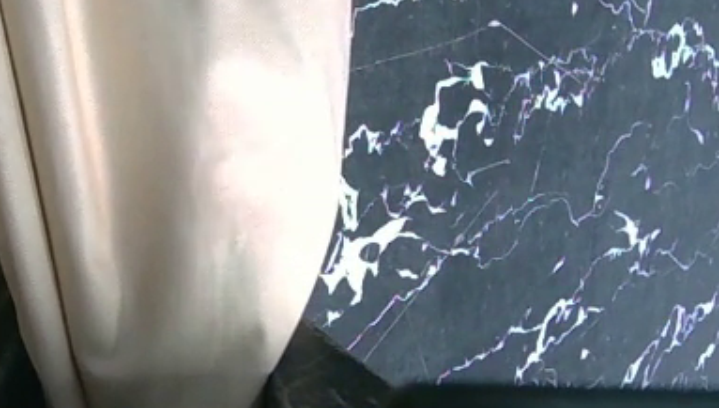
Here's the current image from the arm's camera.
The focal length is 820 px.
Please report the distance between the lens and the point at <137, 188>.

0.087 m.

What is the distance between the camera and the point at <98, 384>?

0.086 m.

The point at <406, 205> and the point at <524, 158>: which of them is farther from the lens?

The point at <524, 158>.

The point at <355, 271> or the point at <642, 209>: which one is farther away from the camera?

The point at <642, 209>.

